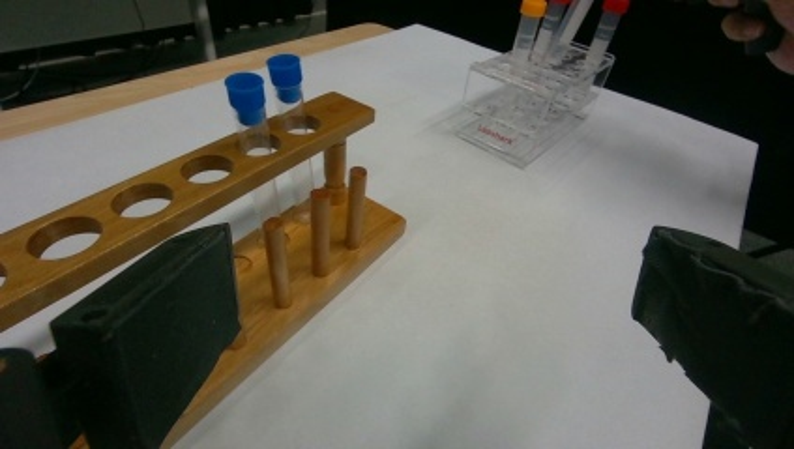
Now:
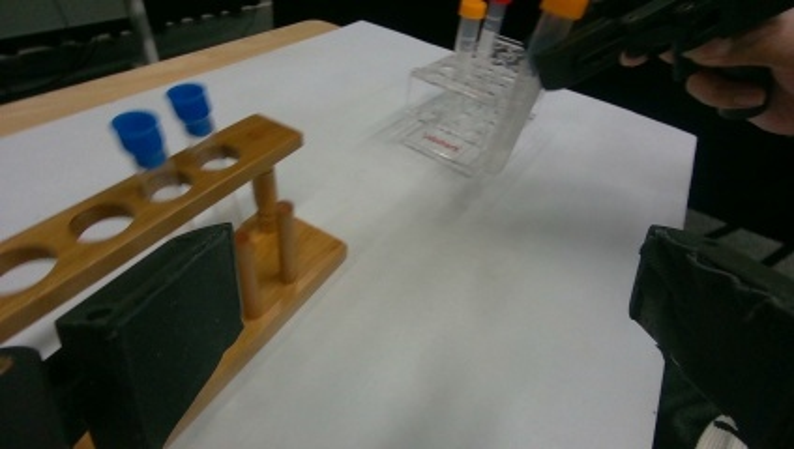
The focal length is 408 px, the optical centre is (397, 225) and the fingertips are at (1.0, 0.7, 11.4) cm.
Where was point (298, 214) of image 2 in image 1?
[368, 183]
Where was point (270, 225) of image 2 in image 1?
[337, 195]
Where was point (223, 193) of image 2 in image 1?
[303, 157]
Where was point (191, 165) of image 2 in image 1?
[279, 130]
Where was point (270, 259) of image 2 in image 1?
[336, 226]
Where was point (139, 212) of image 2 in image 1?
[236, 164]
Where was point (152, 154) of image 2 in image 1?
[252, 113]
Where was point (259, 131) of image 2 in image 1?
[337, 106]
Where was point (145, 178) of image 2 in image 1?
[243, 136]
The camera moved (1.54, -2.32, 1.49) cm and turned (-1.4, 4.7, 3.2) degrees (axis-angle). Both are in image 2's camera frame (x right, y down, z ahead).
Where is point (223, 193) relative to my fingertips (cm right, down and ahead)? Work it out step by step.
Same point in image 1: (303, 157)
Lens distortion: small
With the camera's turn undone = (303, 157) rotated by (1.4, -4.7, -3.2) degrees = (262, 151)
Disparity in y = 151 - 193 = -42 px
Pixels from centre = 151 - 225 = -74 px
Depth = (focal length × move down - pixels from centre × move ahead) / disparity = (408 × (-2.32) - (-74) × 1.49) / (-42) = (-946.56 - (-110.26)) / (-42) = -836.3 / (-42) = 19.9 cm
Right of the camera = (x - centre x) × depth / focal length = (223 - 397) × 19.9 / 408 = -8.5 cm
Down from the camera = (y - centre y) × depth / focal length = (193 - 225) × 19.9 / 408 = -1.6 cm
From the fingertips = (right, down, depth) - fingertips = (-8.5, -1.6, 19.9) - (1.0, 0.7, 11.4) = (-9.5, -2.3, 8.5) cm
Between the fingers? no
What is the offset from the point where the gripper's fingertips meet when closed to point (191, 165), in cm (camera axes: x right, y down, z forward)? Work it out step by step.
Same point in image 1: (279, 130)
Lens distortion: small
With the camera's turn undone = (279, 130) rotated by (1.4, -4.7, -3.2) degrees = (235, 125)
Disparity in x = 235 - 191 = 44 px
Pixels from centre = 235 - 397 = -162 px
Depth = (focal length × move right - pixels from centre × move ahead) / disparity = (408 × 1.54 - (-162) × 1.49) / 44 = (628.32 - (-241.38)) / 44 = 869.7 / 44 = 19.8 cm
Right of the camera = (x - centre x) × depth / focal length = (191 - 397) × 19.8 / 408 = -10.0 cm
Down from the camera = (y - centre y) × depth / focal length = (165 - 225) × 19.8 / 408 = -2.9 cm
From the fingertips = (right, down, depth) - fingertips = (-10.0, -2.9, 19.8) - (1.0, 0.7, 11.4) = (-11.0, -3.6, 8.4) cm
Between the fingers? no
